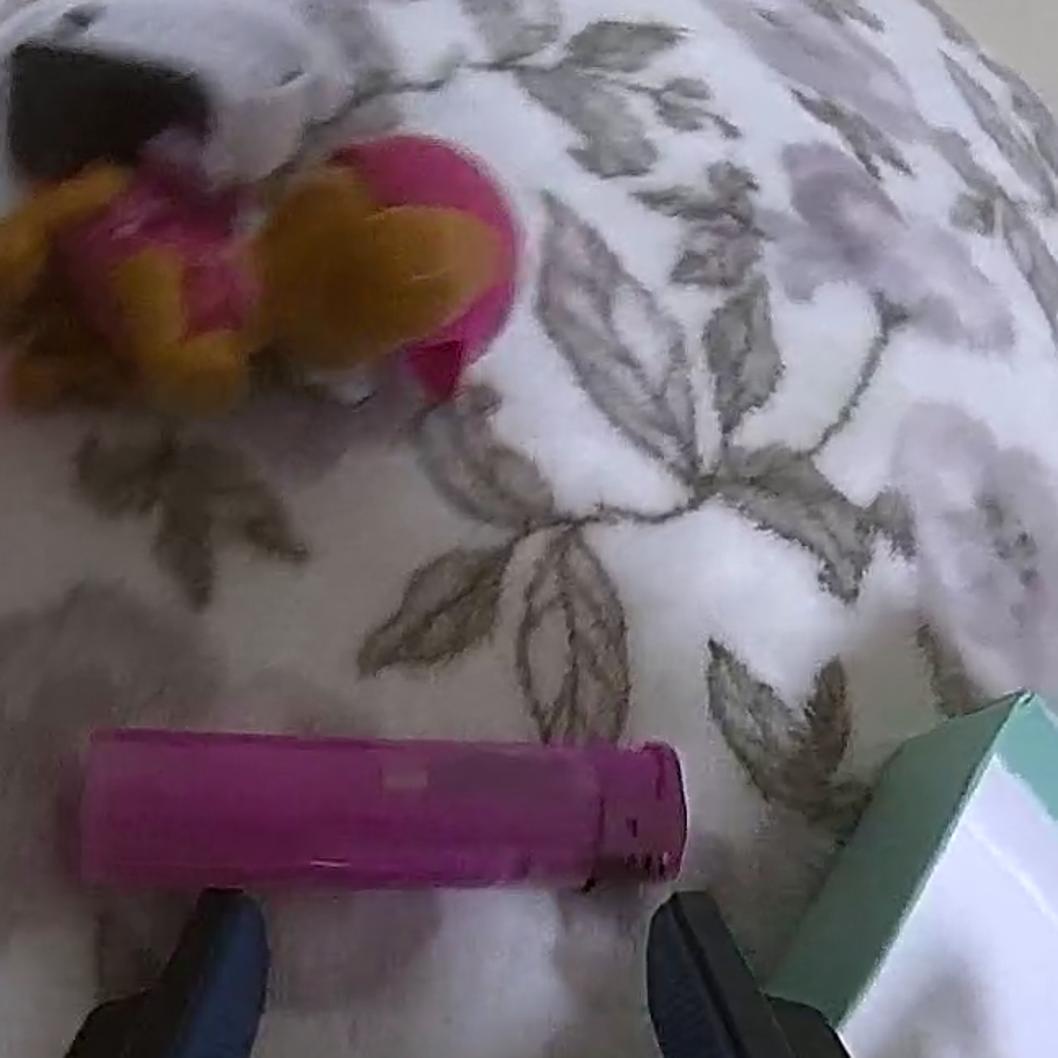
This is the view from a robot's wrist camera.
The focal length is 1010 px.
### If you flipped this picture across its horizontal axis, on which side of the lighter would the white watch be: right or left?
Left.

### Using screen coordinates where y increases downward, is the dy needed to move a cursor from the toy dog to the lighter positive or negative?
Positive.

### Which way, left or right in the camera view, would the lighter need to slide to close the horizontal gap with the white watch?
Left.

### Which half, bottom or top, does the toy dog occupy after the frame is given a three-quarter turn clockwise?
Bottom.

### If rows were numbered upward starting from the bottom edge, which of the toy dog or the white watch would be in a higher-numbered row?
The white watch.

